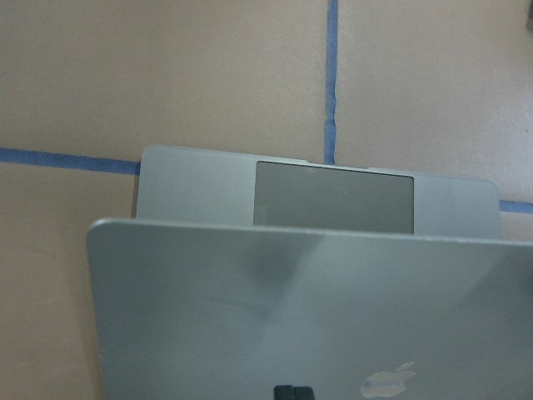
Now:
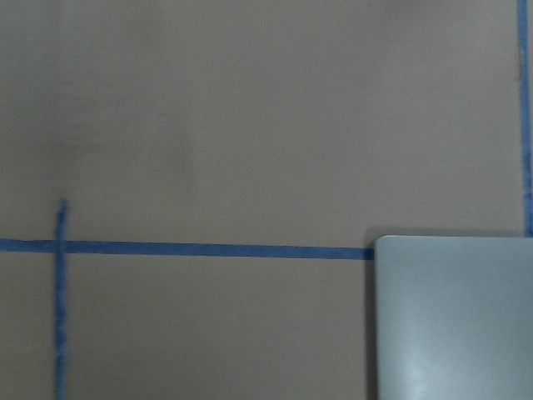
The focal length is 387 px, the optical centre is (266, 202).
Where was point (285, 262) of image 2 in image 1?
[34, 170]
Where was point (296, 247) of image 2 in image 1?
[50, 153]
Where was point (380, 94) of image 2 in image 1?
[169, 0]
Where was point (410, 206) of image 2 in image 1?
[196, 120]
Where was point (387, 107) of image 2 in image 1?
[177, 14]
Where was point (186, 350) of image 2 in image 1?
out of view
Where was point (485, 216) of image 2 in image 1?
[282, 139]
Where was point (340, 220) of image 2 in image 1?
[109, 128]
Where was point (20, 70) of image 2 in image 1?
out of view
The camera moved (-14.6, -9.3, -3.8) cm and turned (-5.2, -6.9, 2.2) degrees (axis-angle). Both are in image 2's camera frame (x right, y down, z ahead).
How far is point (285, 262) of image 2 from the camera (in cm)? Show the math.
In image 1: (34, 170)
Lens distortion: small
Without the rotation = (34, 170) rotated by (5.2, 6.9, -2.2) degrees = (90, 145)
Disparity in x = 90 − 285 = -195 px
Pixels from centre = 90 − 266 = -176 px
Depth = (focal length × move right − pixels from centre × move ahead) / disparity = (387 × (-14.6) − (-176) × (-3.8)) / (-195) = (-5650.2 − 668.8) / (-195) = -6319 / (-195) = 32.4 cm
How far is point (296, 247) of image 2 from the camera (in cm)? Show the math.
In image 1: (50, 153)
Lens distortion: small
Without the rotation = (50, 153) rotated by (5.2, 6.9, -2.2) degrees = (103, 128)
Disparity in x = 103 − 296 = -193 px
Pixels from centre = 103 − 266 = -163 px
Depth = (focal length × move right − pixels from centre × move ahead) / disparity = (387 × (-14.6) − (-163) × (-3.8)) / (-193) = (-5650.2 − 619.4) / (-193) = -6269.6 / (-193) = 32.5 cm
